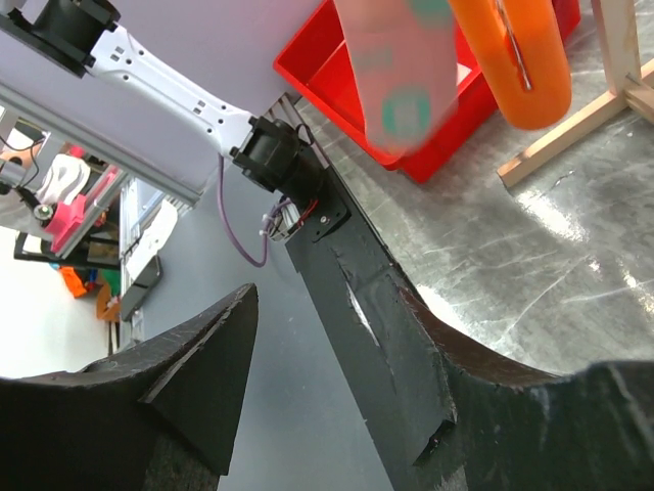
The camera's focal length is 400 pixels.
Of the surface at (118, 475) and the surface at (408, 180), the shallower in depth is the surface at (118, 475).
Given the surface at (390, 221) and the surface at (35, 307), the farther one from the lens is the surface at (35, 307).
The range from the camera to the surface at (84, 293) is 257 cm.
The scene depth at the surface at (584, 125) is 39 cm.
The camera is separated from the surface at (514, 163) by 41 cm.
Measured in 3D, the distance from the surface at (408, 180) to the surface at (390, 221) is 6 cm.
Between the surface at (584, 125) and the surface at (514, 163), the distance is 7 cm.
